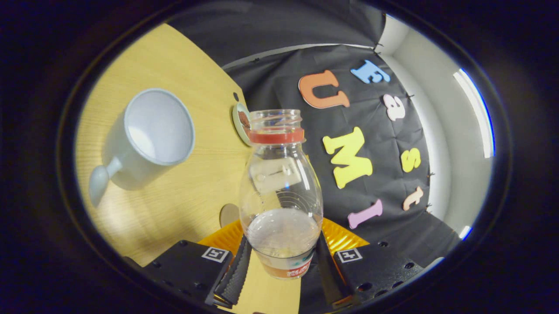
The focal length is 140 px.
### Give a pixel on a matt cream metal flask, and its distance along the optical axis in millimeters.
I'd need a view that shows the matt cream metal flask, and this one doesn't.

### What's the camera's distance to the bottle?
approx. 83 mm

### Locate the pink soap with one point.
I can't tell, because I don't see any pink soap.

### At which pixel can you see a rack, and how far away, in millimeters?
This image doesn't seem to have a rack in it.

